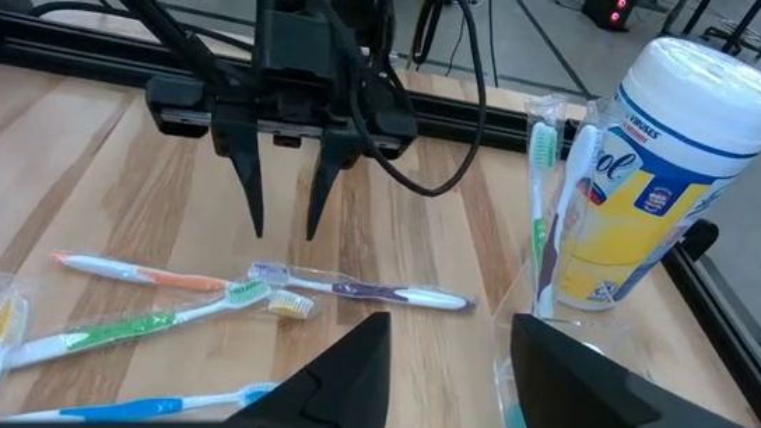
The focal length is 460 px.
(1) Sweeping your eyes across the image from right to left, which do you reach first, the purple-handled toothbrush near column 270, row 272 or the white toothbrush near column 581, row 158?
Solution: The white toothbrush.
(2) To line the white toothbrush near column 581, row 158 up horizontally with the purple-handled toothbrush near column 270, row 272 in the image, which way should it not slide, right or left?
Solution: Right.
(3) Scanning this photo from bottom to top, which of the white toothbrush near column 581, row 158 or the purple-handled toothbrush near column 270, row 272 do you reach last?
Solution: The white toothbrush.
